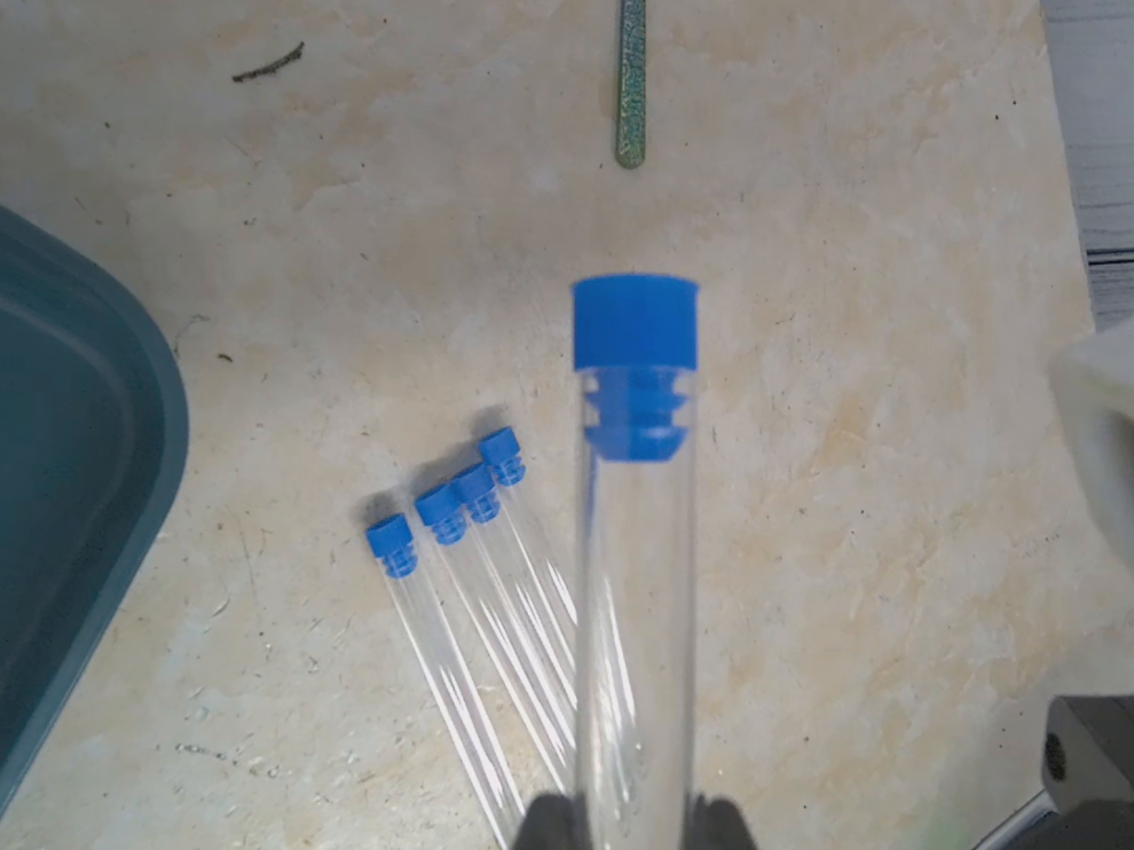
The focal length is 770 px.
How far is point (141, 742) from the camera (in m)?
0.25
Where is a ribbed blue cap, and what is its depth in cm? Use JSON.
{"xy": [442, 509], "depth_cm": 29.9}
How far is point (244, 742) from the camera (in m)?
0.27
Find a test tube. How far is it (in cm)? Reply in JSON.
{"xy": [634, 313], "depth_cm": 7.9}
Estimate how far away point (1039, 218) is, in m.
0.52
